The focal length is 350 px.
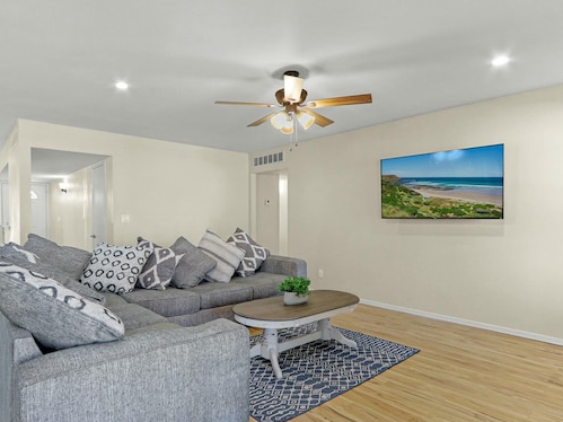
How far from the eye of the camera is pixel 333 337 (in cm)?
320

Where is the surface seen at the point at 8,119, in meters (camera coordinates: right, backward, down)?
(-3.28, -4.04, -1.11)

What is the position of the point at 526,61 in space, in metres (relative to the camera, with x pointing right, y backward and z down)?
(1.91, -2.96, -1.17)

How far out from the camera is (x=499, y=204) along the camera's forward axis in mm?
3727

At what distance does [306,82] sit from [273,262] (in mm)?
2106

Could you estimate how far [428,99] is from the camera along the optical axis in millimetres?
3825

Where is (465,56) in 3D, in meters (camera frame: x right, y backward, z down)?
(1.40, -2.85, -1.18)

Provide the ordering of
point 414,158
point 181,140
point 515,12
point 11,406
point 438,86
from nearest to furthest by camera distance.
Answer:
point 11,406 → point 515,12 → point 438,86 → point 414,158 → point 181,140

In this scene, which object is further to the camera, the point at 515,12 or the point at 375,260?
the point at 375,260

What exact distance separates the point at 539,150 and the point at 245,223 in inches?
170

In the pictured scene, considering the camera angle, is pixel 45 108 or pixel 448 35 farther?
pixel 45 108

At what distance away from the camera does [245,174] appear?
6.50m

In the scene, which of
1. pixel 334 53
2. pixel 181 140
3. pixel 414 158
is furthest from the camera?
pixel 181 140

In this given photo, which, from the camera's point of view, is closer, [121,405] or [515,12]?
[121,405]

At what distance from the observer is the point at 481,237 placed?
3910 millimetres

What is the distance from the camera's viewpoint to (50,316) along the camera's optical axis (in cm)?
128

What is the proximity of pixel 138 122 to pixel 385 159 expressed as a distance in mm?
3150

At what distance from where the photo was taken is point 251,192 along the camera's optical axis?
652 cm

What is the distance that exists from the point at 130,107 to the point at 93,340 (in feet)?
10.1

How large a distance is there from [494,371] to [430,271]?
1.57 metres

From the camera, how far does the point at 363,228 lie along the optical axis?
488 cm

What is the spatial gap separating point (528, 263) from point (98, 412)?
3899 millimetres

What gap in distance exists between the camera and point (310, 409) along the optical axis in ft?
7.11
